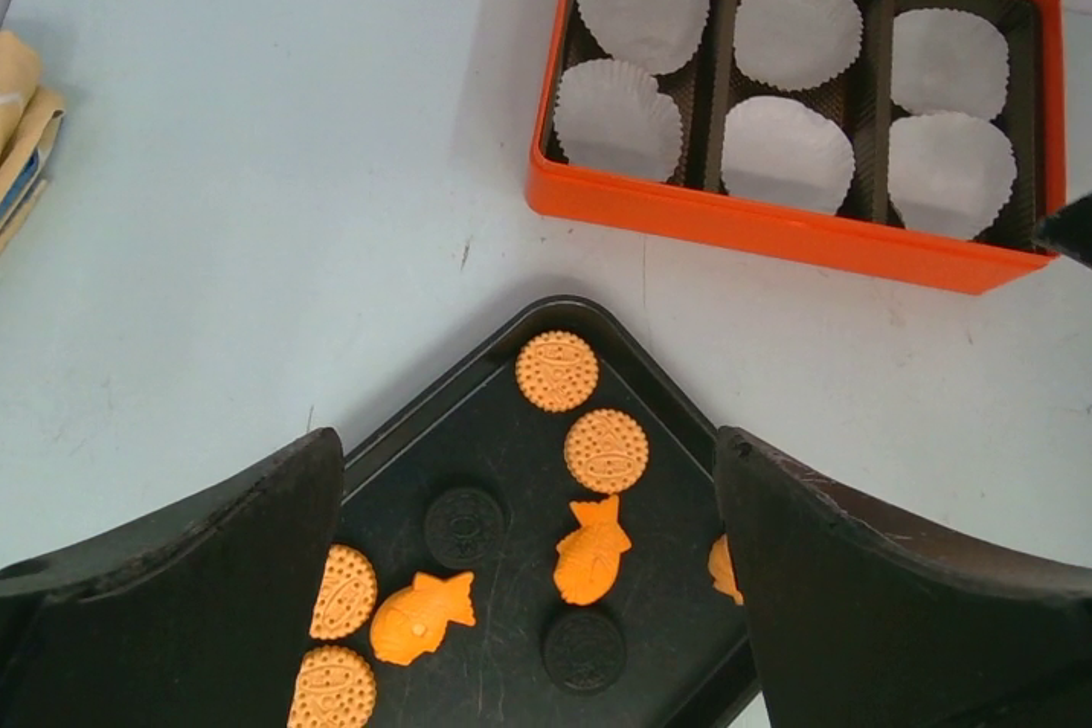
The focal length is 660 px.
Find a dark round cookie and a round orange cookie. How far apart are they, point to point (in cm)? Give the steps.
Dark round cookie: pixel (581, 647), depth ≈ 35.4 cm
Round orange cookie: pixel (604, 437), depth ≈ 38.2 cm
Gap across the image ≈ 11.2 cm
Depth gap = 38.2 - 35.4 = 2.8 cm
Total distance = √(gap across the image² + depth gap²) = √(11.2² + 2.8²) = 11.5 cm
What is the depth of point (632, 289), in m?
0.414
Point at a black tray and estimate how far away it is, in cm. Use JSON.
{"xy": [470, 434], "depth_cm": 38.6}
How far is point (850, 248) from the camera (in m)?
0.396
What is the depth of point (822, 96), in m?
0.440
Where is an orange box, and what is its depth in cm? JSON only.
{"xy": [586, 194], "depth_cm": 38.4}
